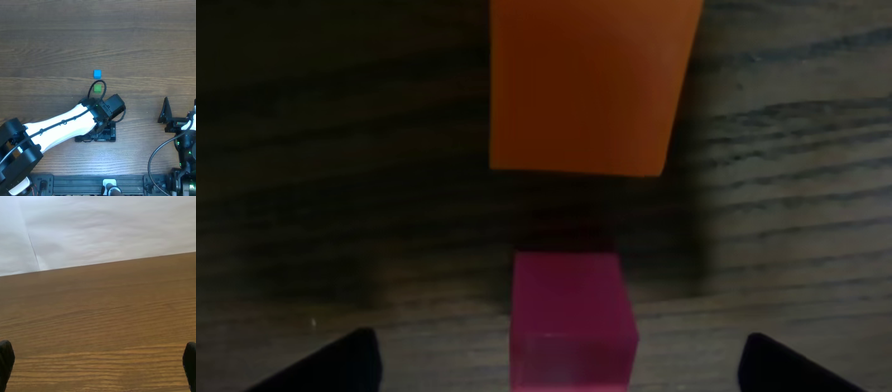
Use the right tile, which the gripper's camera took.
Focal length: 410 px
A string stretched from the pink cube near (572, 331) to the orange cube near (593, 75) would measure 5.1 centimeters.
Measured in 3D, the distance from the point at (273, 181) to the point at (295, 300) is 3.6 centimeters.
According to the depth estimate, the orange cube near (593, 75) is 5.4 centimeters from the camera.
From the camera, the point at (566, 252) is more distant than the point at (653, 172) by 4.0 centimeters.
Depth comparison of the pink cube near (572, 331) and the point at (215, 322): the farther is the point at (215, 322).
